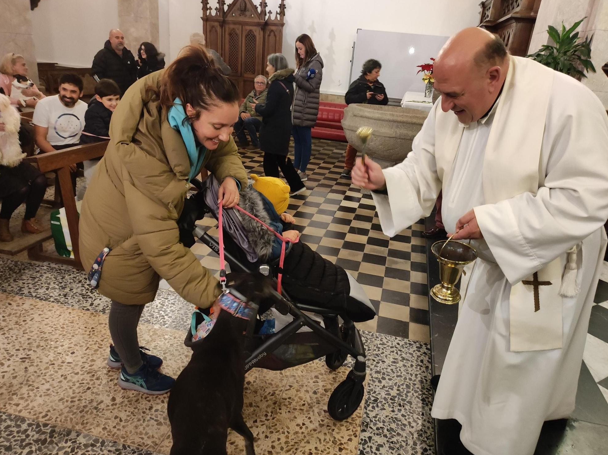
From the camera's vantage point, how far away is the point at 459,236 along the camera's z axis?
1.49 m

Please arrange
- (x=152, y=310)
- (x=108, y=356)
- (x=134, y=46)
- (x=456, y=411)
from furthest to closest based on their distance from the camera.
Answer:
(x=134, y=46) > (x=152, y=310) > (x=108, y=356) > (x=456, y=411)

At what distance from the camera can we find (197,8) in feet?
34.3

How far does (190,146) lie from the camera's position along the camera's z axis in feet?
5.14

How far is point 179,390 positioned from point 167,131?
36.1 inches

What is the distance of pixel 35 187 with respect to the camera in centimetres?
367

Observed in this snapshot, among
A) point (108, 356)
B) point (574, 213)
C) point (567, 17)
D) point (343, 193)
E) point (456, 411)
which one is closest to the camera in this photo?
point (574, 213)

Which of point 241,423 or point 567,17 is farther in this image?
point 567,17

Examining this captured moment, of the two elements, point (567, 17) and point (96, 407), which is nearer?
point (96, 407)

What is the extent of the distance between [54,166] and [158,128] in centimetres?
184

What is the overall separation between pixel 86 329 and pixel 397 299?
2.19m

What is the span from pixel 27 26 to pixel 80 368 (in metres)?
7.14

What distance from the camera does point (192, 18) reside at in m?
10.6

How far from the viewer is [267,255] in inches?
70.1

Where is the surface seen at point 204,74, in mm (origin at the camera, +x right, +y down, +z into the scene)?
(-359, -552, 1490)

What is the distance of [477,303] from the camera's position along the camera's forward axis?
1.73 m

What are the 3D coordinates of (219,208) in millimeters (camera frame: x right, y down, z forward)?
(-357, -81, 1736)

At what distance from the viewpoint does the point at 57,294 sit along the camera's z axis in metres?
2.94

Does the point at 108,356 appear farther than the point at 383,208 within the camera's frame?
Yes

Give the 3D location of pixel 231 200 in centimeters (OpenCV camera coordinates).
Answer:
(-30, -11, 173)

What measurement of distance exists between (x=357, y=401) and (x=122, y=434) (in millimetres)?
1124

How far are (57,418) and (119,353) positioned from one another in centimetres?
41

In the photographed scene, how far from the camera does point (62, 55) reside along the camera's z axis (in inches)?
425
